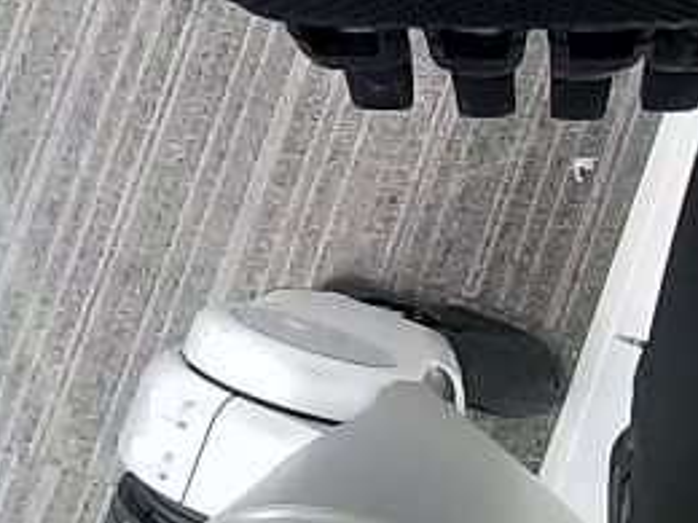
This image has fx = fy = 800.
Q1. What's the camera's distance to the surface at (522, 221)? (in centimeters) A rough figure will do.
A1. approx. 59 centimeters

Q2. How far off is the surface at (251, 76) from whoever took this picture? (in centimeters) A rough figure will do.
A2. approx. 63 centimeters

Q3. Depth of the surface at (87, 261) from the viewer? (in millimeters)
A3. approx. 645 millimeters

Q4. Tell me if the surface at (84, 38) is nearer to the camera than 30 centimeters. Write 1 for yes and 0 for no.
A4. 0

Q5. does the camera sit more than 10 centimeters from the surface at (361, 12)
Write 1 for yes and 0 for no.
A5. 0

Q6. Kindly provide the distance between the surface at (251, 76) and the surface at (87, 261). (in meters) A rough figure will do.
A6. approx. 0.18 meters

